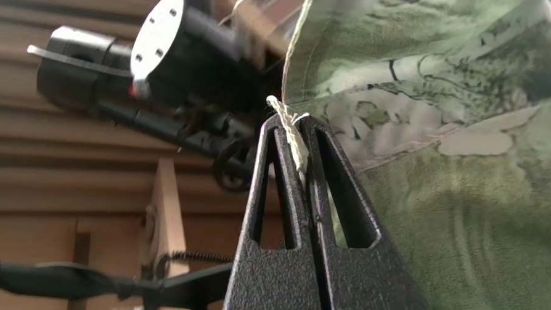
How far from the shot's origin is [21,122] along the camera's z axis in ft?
4.407

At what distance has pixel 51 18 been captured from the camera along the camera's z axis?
1238mm

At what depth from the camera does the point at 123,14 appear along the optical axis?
1292 millimetres

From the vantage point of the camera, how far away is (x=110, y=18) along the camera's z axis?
1.290 meters

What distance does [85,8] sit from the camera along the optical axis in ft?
4.113
